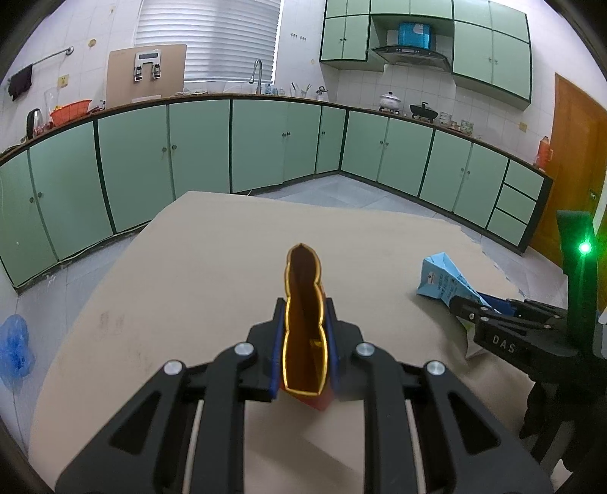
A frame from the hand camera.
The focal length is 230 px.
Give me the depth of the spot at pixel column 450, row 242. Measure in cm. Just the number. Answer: 35.4
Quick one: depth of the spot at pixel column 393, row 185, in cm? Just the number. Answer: 216.5
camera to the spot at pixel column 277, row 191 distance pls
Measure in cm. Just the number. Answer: 191.8
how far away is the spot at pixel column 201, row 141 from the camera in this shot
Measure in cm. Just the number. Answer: 124.6
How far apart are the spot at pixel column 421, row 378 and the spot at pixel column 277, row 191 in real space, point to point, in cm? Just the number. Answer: 194.8
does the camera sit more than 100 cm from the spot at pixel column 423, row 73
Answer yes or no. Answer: yes
